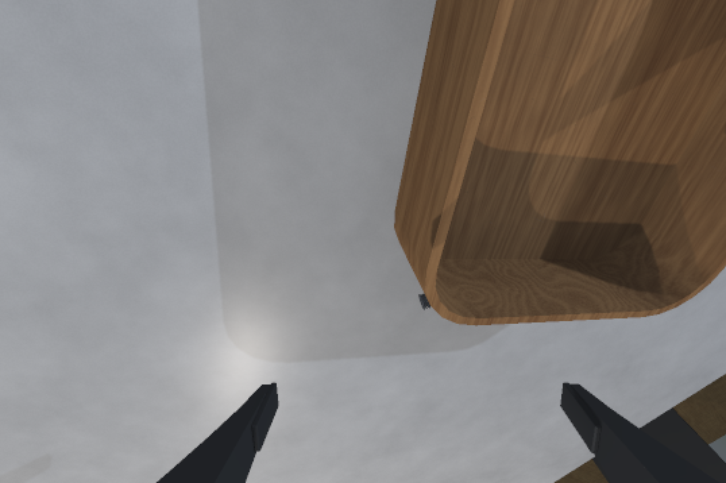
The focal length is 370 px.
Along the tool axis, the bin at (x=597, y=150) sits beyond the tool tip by 13.9 cm.
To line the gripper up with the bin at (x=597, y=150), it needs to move 12.5 cm right.
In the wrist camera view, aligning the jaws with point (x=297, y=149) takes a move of 6.0 cm left and 8.1 cm up.
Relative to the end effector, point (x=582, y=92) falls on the right.
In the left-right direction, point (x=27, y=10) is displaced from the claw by 15.6 cm left.
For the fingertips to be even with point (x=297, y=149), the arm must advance 9.4 cm.
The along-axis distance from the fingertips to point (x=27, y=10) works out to 5.2 cm.
